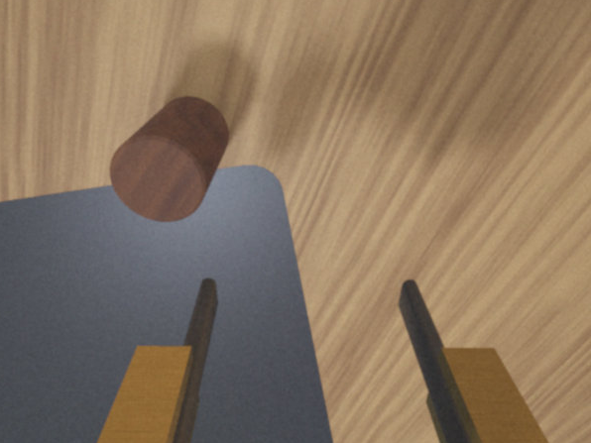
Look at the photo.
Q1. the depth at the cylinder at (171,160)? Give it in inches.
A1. Roughly 5.6 inches

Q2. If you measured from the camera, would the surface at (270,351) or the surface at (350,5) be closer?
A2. The surface at (350,5)

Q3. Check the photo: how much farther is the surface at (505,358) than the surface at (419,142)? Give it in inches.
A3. Roughly 3.2 inches

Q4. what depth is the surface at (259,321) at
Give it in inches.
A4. Roughly 10.5 inches

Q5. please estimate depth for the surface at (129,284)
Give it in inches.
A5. Roughly 9.9 inches

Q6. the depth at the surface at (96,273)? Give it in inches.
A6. Roughly 9.7 inches

